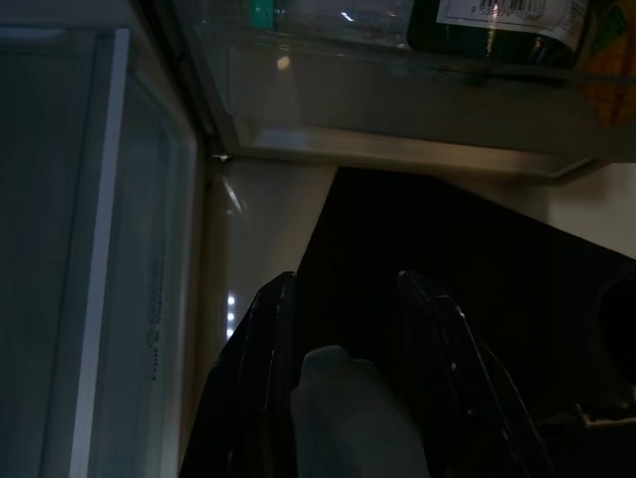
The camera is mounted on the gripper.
The point at x=95, y=335 lies at roughly 28.9 cm from the camera.
From the look of it, the point at x=608, y=419 is 59.6 cm from the camera.
From the viewpoint of this photo, the point at x=507, y=24 is 20.6 cm away.
From the lens, the point at x=36, y=265 is about 30.3 cm away.
The depth of the point at x=130, y=19 is 32.6 cm.
The 3D distance between the point at x=507, y=24 and the point at x=140, y=34 comes to 29.2 cm.
The vector from the point at x=608, y=419 to the point at x=130, y=19 has a length of 79.4 cm.
The distance of the point at x=36, y=265 from the point at x=95, y=335 is about 7.4 cm.
